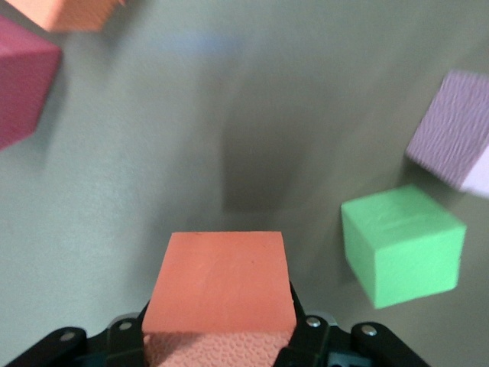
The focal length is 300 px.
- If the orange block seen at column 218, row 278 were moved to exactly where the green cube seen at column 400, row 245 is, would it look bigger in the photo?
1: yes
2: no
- 2
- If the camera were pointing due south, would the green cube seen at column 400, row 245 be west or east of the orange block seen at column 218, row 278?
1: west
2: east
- 1
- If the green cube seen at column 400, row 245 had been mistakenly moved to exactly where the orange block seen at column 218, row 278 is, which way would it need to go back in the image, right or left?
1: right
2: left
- 1
